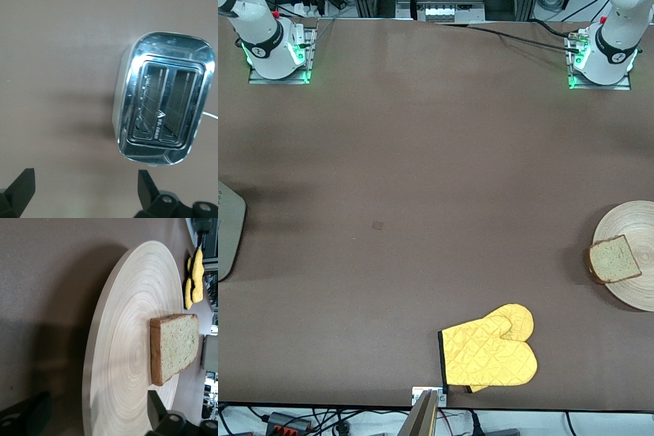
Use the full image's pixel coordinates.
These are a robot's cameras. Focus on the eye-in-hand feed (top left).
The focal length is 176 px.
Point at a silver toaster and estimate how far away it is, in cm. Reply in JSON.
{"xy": [164, 97], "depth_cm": 32.2}
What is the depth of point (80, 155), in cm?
55.2
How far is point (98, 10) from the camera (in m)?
0.454
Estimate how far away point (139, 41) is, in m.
0.306
